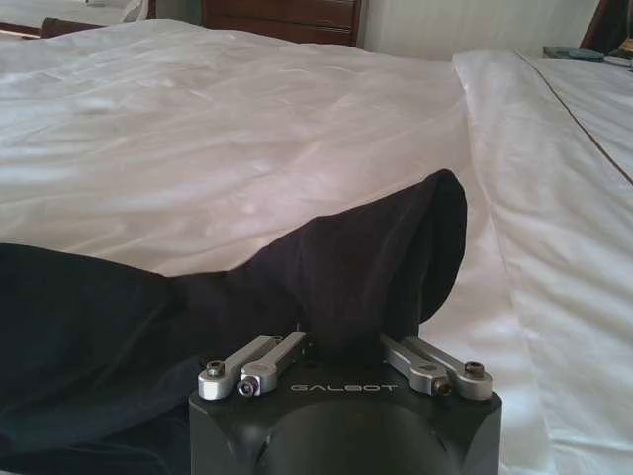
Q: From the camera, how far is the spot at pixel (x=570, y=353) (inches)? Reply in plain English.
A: That's 11.8 inches.
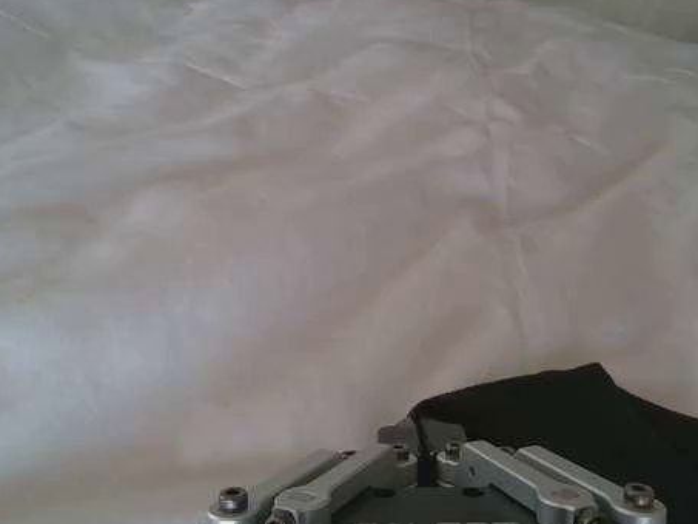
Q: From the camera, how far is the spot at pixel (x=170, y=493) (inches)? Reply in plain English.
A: That's 7.6 inches.
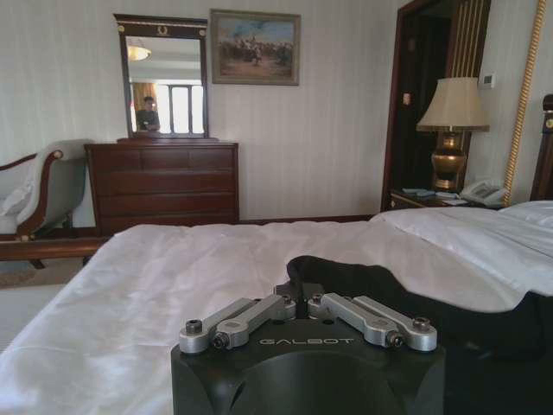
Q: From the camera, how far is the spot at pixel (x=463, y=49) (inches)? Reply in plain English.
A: That's 94.2 inches.
